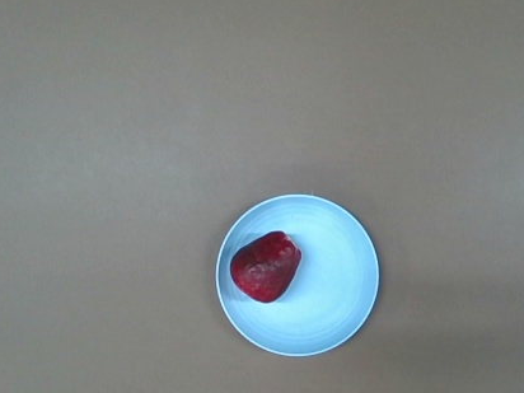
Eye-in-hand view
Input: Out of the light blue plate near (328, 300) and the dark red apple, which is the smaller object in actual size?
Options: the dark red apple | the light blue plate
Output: the dark red apple
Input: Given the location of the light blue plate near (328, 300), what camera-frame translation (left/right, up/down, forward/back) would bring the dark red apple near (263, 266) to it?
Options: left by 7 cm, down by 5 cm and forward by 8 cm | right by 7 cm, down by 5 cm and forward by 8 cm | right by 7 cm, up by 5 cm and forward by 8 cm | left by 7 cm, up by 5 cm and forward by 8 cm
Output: right by 7 cm, down by 5 cm and forward by 8 cm
